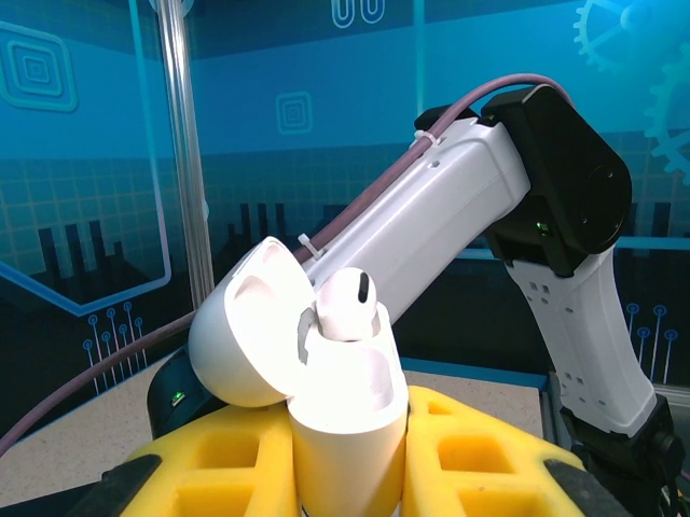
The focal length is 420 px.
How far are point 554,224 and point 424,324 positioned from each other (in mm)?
569

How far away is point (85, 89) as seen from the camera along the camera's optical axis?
706 millimetres

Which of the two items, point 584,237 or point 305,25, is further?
point 305,25

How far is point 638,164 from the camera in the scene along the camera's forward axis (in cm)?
62.7

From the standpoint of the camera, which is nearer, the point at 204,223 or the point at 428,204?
the point at 428,204

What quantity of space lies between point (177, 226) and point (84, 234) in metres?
0.211

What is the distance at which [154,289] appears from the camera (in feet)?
2.820

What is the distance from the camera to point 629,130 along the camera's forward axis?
2.043ft

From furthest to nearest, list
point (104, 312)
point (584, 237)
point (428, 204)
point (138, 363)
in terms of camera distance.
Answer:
point (138, 363) → point (104, 312) → point (584, 237) → point (428, 204)

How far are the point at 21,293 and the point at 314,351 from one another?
72.8 centimetres

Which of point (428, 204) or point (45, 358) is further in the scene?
point (45, 358)

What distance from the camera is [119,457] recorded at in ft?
1.835

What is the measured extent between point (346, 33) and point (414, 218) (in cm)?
64.7

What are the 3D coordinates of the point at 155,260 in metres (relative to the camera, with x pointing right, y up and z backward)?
(-0.389, -0.005, -0.859)

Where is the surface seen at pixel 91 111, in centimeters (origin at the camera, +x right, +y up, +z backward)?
(-43.7, 25.2, -71.5)

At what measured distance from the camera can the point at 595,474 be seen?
0.423 meters

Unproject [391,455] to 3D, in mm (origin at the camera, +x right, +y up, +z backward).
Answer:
(8, -32, -67)

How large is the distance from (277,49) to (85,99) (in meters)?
0.349

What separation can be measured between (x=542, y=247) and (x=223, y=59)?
0.780 meters

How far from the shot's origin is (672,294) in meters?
0.646

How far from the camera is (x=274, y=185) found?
0.859 m

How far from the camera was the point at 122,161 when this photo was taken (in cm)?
77.6

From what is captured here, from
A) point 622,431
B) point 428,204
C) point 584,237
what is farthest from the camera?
point 622,431
